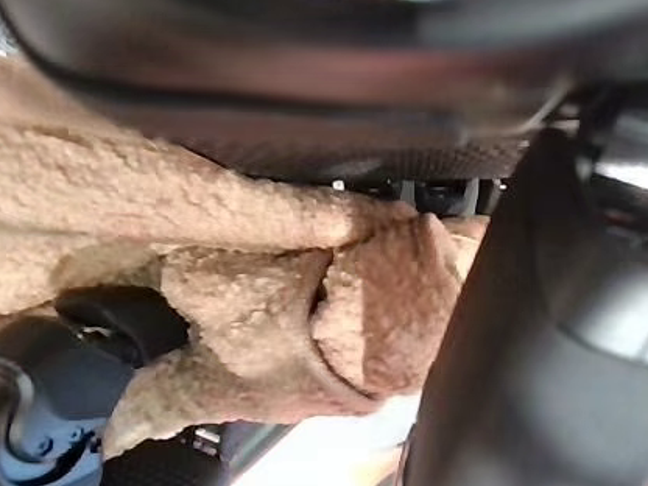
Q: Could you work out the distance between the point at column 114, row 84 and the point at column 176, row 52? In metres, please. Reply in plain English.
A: Close to 0.01 meters.
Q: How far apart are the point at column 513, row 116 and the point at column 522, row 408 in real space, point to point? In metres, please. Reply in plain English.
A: Estimated: 0.04 meters.
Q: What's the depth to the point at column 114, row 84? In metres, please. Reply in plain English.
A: It's about 0.06 meters away.
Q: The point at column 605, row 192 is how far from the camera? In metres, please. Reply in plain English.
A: I'd say 0.05 meters.
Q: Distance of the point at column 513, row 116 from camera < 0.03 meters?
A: No
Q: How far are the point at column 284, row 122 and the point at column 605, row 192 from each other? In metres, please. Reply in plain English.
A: It comes to 0.04 meters.
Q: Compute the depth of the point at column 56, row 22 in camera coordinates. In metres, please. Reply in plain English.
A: The depth is 0.06 meters.
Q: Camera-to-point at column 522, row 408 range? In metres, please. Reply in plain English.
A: 0.06 meters from the camera.
